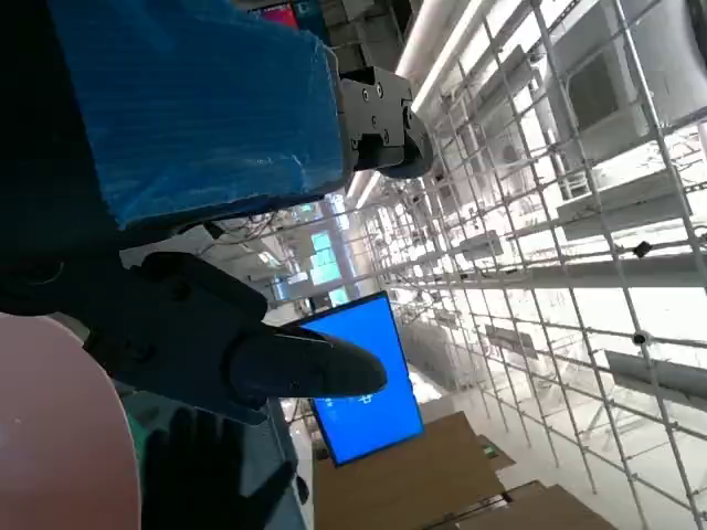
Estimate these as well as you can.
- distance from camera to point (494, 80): 380.0 cm
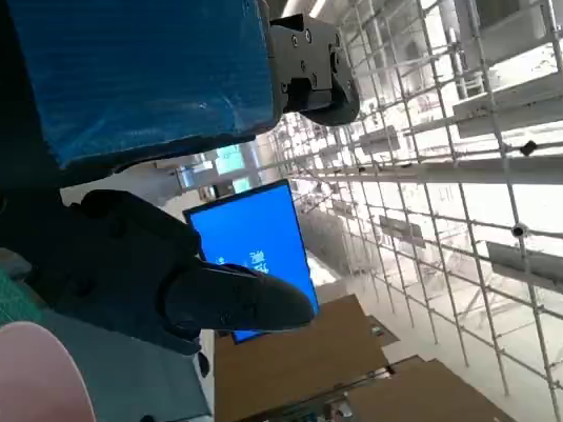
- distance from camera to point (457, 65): 329.9 cm
